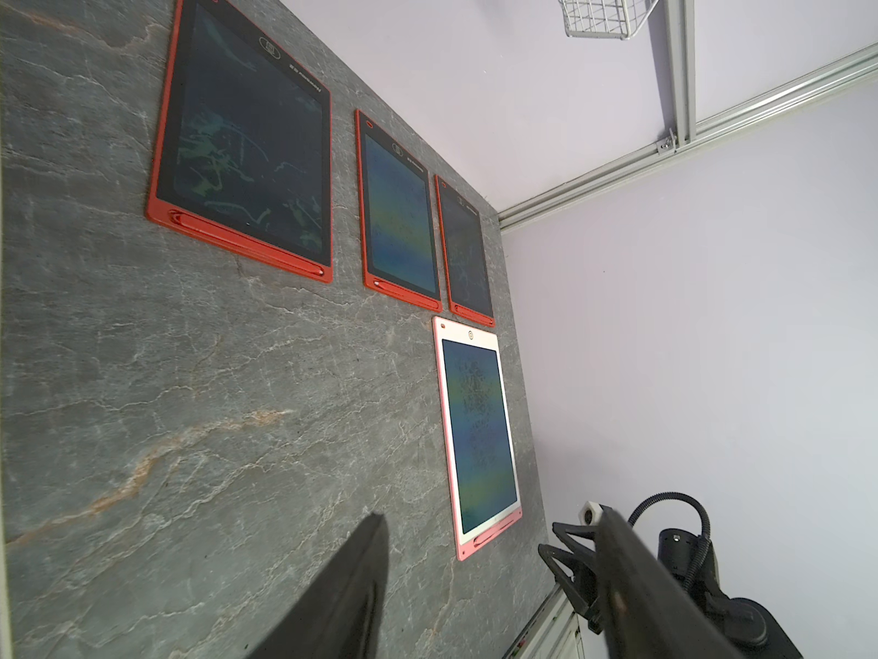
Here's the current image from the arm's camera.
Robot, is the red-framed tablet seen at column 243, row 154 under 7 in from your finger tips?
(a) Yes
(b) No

b

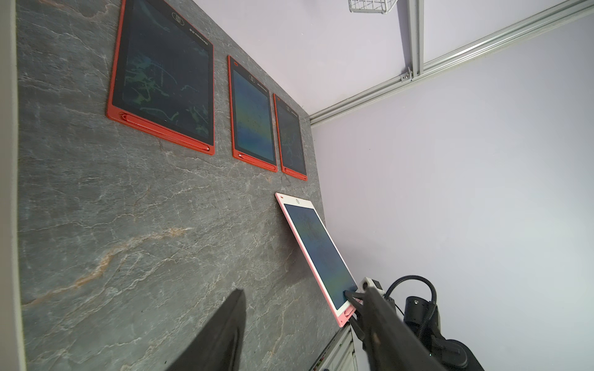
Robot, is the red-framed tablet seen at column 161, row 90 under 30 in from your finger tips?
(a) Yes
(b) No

a

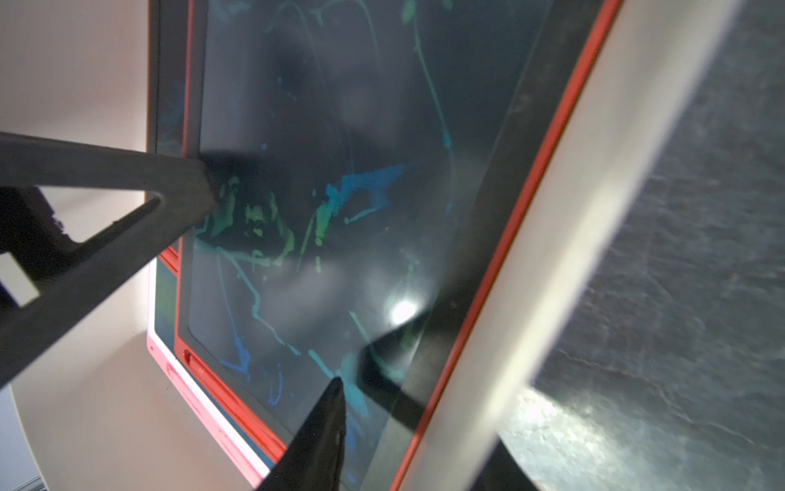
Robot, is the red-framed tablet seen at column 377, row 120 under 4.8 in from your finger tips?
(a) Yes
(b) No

a

